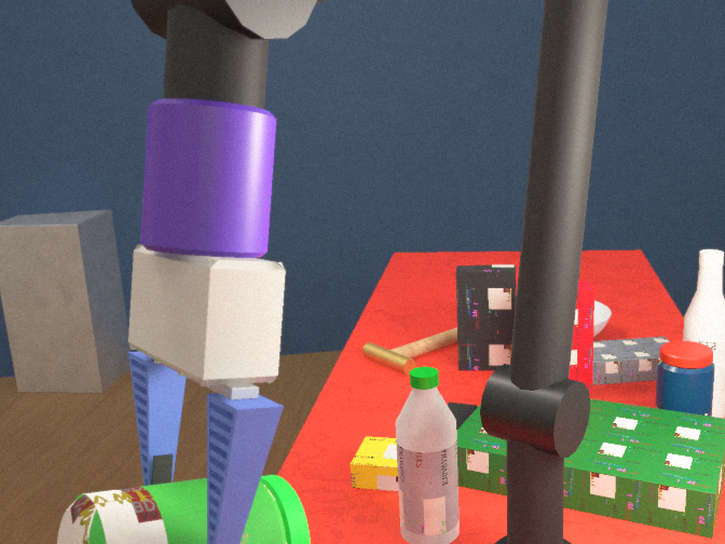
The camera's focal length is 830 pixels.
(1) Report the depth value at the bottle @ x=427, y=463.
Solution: 84.7 centimetres
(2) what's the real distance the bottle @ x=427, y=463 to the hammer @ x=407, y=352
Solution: 53.6 centimetres
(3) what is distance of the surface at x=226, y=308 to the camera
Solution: 40.0 centimetres
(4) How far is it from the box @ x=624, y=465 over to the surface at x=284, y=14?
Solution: 67.9 centimetres
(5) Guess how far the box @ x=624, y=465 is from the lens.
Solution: 90.7 centimetres
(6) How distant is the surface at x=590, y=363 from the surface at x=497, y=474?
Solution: 31.2 centimetres
